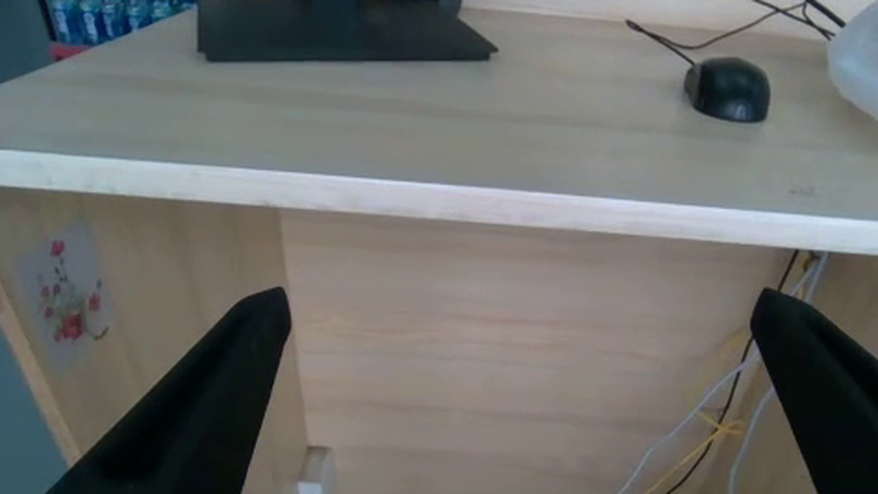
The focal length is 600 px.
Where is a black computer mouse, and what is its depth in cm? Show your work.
Location: (727, 86)
Opposite edges: (686, 89), (769, 89)
Size in pixels = 769 - 686 = 83 px
Real size ~ 5.3 cm
Distance from the camera = focal length * real size / size in pixels = 600 * 5.3 / 83 = 38.3 cm
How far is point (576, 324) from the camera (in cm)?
86.8
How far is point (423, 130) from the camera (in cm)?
32.2
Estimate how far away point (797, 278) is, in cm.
78.4
